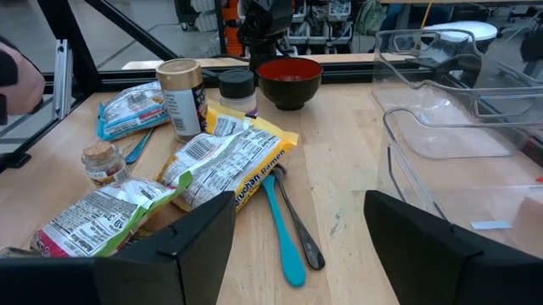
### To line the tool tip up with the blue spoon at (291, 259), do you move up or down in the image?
down

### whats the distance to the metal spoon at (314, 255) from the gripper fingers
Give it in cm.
about 17.0 cm

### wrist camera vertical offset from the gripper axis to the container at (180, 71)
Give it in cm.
3.1 cm up

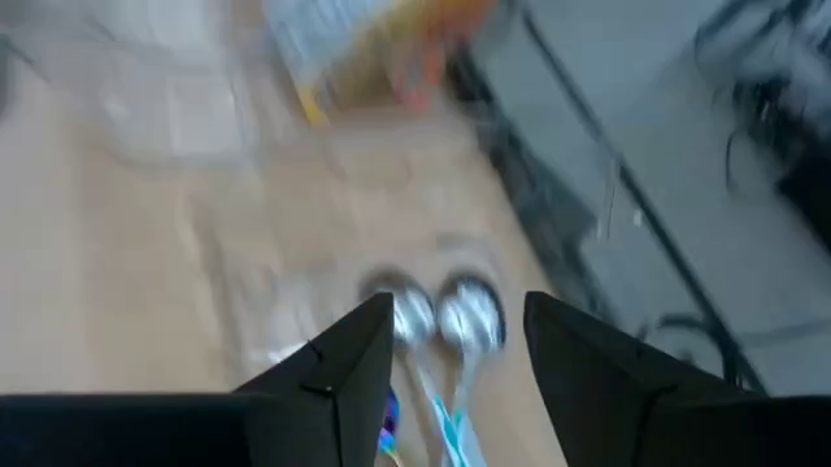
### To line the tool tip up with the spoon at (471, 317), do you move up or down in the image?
down

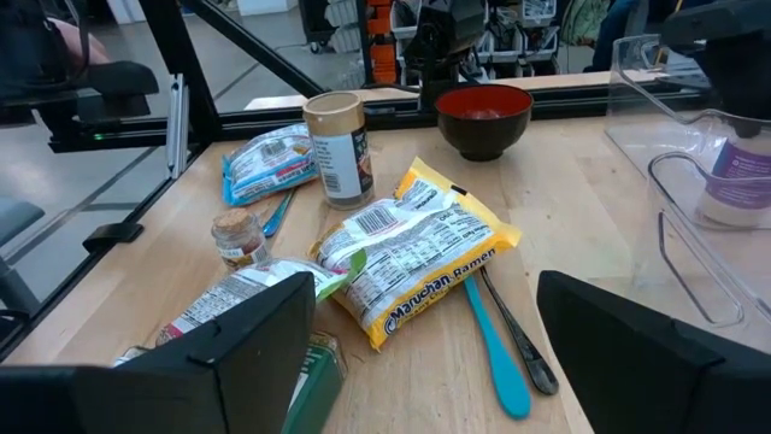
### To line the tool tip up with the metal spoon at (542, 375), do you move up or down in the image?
down

